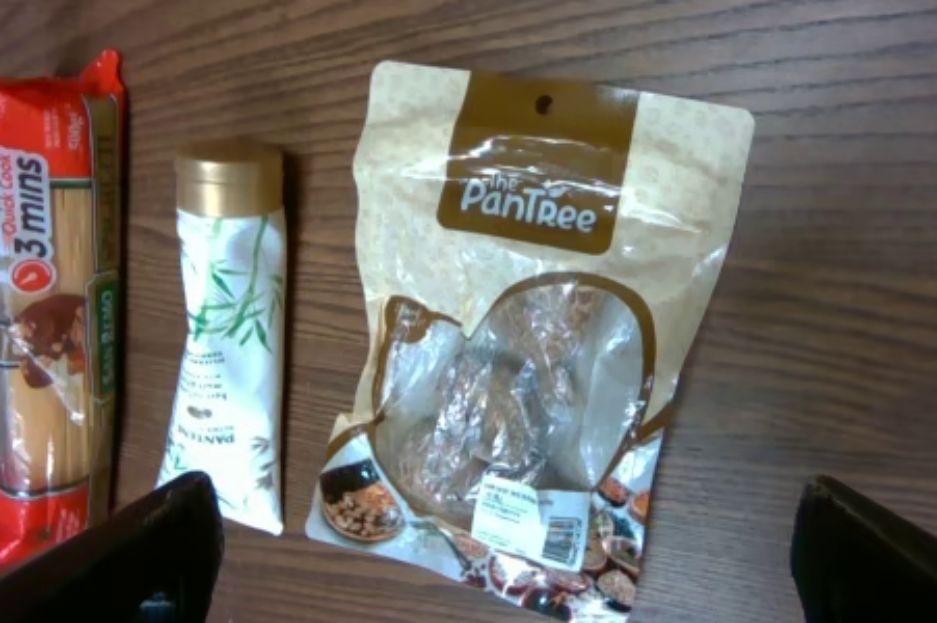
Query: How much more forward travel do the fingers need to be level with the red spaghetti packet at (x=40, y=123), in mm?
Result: about 258 millimeters
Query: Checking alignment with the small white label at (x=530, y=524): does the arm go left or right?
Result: right
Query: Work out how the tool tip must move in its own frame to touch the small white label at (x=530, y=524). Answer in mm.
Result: 11 millimeters right, 148 millimeters down, 142 millimeters forward
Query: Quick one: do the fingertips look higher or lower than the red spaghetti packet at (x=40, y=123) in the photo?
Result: lower
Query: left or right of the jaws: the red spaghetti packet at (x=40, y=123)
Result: left
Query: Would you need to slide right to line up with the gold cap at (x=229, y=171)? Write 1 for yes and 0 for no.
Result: 0
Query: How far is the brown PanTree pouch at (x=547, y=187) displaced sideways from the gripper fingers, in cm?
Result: 1.6 centimeters right
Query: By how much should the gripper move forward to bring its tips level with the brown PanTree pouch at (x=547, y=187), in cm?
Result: about 18.1 centimeters
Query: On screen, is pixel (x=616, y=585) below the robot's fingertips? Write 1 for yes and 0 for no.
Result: 1
